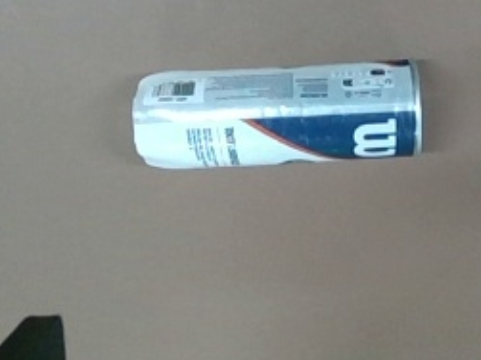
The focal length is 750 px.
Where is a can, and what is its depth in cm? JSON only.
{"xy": [351, 112], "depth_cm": 53.4}
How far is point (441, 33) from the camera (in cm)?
60.1
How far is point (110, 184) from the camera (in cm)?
61.9
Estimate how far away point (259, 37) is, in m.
0.602
